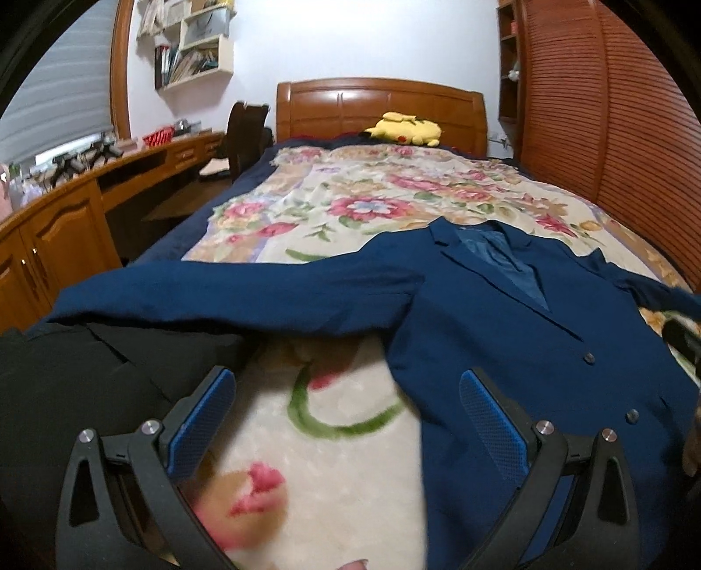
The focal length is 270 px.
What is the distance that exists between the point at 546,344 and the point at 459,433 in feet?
0.525

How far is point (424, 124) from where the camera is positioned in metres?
1.357

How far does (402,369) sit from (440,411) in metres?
0.058

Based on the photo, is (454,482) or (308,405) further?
(308,405)

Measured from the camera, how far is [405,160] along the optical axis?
123.4 centimetres

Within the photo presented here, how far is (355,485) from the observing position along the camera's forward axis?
0.153m

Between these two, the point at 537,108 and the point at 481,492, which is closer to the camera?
the point at 481,492

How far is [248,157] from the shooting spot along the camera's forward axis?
3.651 feet

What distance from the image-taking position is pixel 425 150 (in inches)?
52.58

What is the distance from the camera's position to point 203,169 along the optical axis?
4.478ft

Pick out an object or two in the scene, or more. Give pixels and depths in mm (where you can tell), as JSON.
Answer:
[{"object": "black garment", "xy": [79, 377]}, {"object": "floral blanket", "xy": [350, 205], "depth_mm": 621}]

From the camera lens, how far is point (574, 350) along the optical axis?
0.227 meters

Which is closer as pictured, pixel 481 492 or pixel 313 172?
pixel 481 492

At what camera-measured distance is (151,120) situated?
3.844ft

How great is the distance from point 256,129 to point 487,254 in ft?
4.081

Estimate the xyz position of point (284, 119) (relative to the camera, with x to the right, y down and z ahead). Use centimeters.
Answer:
(-41.8, -111.9, 146.8)

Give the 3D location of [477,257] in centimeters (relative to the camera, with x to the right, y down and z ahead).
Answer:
(21.0, -5.5, 40.3)

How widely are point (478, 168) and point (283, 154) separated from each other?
3.347 feet
